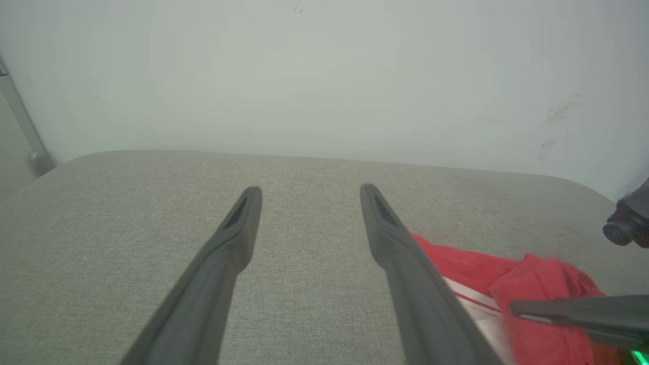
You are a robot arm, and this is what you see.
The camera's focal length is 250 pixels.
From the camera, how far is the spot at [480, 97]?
Approximately 62.8 cm.

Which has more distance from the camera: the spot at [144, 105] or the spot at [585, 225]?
The spot at [144, 105] is further away.

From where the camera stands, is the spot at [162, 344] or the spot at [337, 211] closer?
The spot at [162, 344] is the nearer one.

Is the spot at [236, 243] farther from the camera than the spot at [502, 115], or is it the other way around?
The farther one is the spot at [502, 115].

